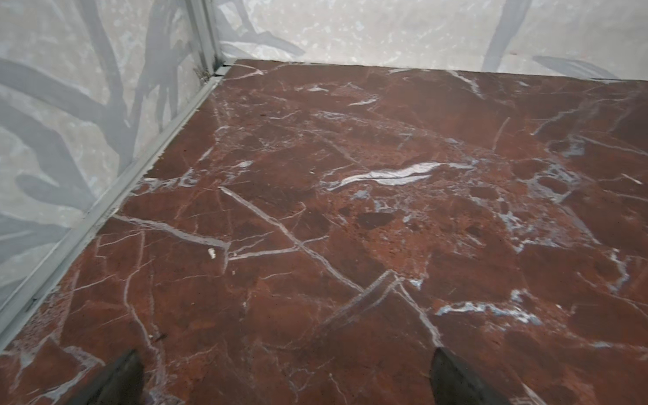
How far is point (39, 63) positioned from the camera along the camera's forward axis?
8.66 inches

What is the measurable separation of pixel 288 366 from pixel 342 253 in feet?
0.247

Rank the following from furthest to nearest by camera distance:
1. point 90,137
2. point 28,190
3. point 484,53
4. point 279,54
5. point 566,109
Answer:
point 279,54 → point 484,53 → point 566,109 → point 90,137 → point 28,190

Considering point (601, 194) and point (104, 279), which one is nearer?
point (104, 279)

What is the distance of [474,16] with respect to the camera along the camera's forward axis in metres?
0.366

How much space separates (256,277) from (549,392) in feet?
0.535

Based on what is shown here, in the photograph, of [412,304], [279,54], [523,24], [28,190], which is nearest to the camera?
[412,304]

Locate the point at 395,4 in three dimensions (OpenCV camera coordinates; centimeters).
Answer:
(8.5, -22.7, 36.8)

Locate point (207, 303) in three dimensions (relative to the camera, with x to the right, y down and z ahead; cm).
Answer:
(-7.4, 6.0, 17.8)

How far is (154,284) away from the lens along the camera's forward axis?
0.185 meters

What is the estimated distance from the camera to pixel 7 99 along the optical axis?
201mm

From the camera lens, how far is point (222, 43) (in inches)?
16.95

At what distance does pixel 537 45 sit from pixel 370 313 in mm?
379

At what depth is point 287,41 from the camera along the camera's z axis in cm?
41.7

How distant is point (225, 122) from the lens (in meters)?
0.304

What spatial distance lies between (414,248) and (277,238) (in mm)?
95

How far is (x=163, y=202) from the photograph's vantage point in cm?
23.1

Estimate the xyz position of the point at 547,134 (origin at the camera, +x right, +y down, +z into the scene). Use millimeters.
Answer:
(200, -58, 294)

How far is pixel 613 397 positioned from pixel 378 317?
0.110 metres

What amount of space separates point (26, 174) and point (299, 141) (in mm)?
245

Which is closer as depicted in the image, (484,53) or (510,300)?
(510,300)

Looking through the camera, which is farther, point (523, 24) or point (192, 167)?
point (523, 24)

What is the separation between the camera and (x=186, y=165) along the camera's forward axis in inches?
10.22
